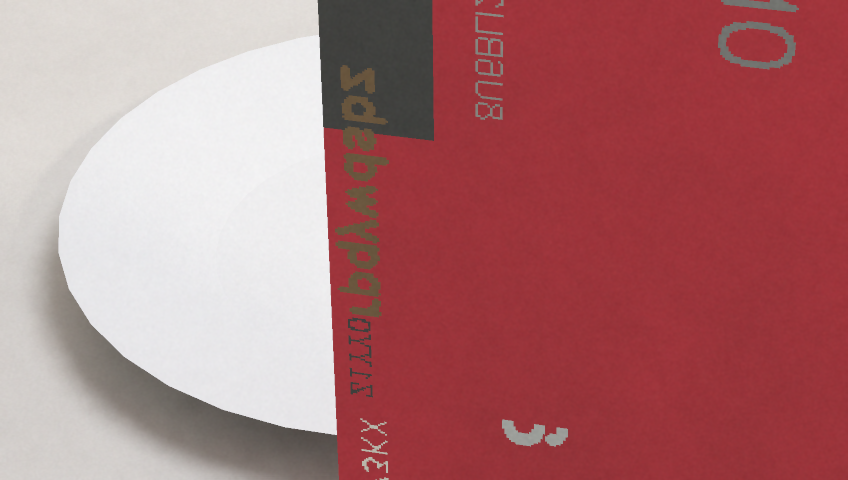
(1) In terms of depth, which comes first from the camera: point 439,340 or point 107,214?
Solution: It looks like point 439,340 is nearer.
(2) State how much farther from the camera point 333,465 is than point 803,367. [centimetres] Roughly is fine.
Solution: Point 333,465 is 21 centimetres farther back.
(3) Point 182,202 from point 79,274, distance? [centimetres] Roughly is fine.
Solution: Looks like 5 centimetres.
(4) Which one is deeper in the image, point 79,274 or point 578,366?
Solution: Point 79,274, it's more distant.
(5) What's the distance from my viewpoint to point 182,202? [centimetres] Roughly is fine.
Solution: It's 66 centimetres away.
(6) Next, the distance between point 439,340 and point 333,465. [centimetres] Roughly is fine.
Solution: Roughly 20 centimetres in a straight line.
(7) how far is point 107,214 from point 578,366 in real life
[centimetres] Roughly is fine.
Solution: Straight line: 28 centimetres.
